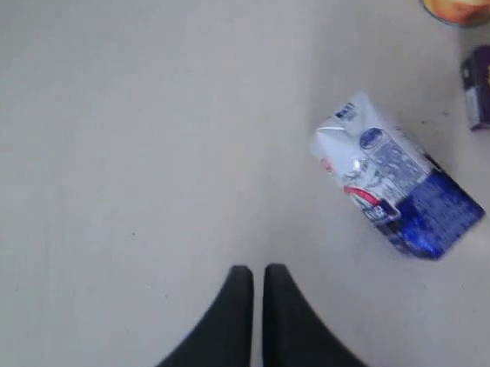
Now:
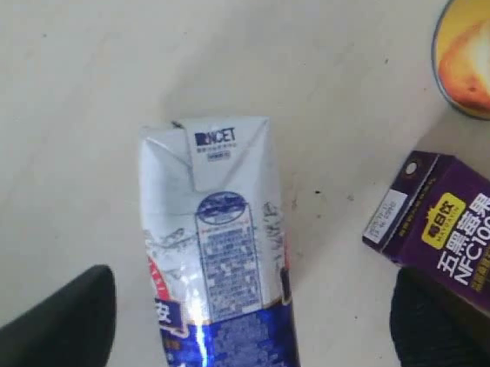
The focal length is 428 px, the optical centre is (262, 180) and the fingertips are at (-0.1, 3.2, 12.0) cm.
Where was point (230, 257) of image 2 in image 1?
[391, 158]
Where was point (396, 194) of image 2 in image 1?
[470, 92]
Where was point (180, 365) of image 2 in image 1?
[407, 232]
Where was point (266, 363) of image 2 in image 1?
[453, 205]
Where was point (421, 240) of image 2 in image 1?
out of view
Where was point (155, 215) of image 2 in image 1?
[343, 162]
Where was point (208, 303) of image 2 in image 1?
[397, 187]
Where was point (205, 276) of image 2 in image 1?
[386, 175]
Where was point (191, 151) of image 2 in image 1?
[339, 122]
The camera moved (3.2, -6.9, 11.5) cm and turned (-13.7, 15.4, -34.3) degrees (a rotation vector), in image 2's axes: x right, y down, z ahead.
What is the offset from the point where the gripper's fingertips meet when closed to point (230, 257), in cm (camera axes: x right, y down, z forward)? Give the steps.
Match in image 1: (391, 158)
Lens distortion: small
Corrected for the turn = (391, 158) rotated by (13.7, -15.4, 34.3) degrees = (300, 104)
Disparity in y = 104 - 257 = -153 px
Pixels from centre = 104 - 180 = -76 px
Depth = (focal length · move down - pixels from centre · move ahead) / disparity = (428 · (-6.9) - (-76) · 11.5) / (-153) = (-2953.2 - (-874)) / (-153) = -2079.2 / (-153) = 13.6 cm
Right of the camera = (x - centre x) · depth / focal length = (230 - 262) · 13.6 / 428 = -1.0 cm
Down from the camera = (y - centre y) · depth / focal length = (257 - 180) · 13.6 / 428 = 2.4 cm
Offset = (right, down, depth) - fingertips = (-1.0, 2.4, 13.6) - (-0.1, 3.2, 12.0) = (-0.9, -0.8, 1.6) cm
Between the fingers? no
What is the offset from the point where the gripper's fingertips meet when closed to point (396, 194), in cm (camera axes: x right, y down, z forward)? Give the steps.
Match in image 1: (470, 92)
Lens distortion: small
Corrected for the turn = (470, 92) rotated by (13.7, -15.4, 34.3) degrees = (394, 96)
Disparity in y = 96 - 194 = -98 px
Pixels from centre = 96 - 180 = -84 px
Depth = (focal length · move down - pixels from centre · move ahead) / disparity = (428 · (-6.9) - (-84) · 11.5) / (-98) = (-2953.2 - (-966)) / (-98) = -1987.2 / (-98) = 20.3 cm
Right of the camera = (x - centre x) · depth / focal length = (396 - 262) · 20.3 / 428 = 6.4 cm
Down from the camera = (y - centre y) · depth / focal length = (194 - 180) · 20.3 / 428 = 0.7 cm
Offset = (right, down, depth) - fingertips = (6.4, 0.7, 20.3) - (-0.1, 3.2, 12.0) = (6.5, -2.5, 8.3) cm
Between the fingers? no
